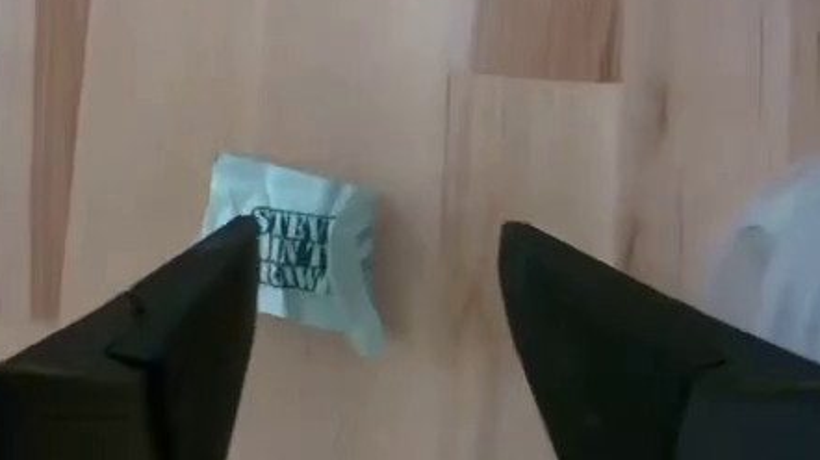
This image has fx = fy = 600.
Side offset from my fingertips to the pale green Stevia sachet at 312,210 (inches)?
Left: 0.6 in

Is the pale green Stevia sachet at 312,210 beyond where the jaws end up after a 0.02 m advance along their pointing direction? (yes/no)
Yes

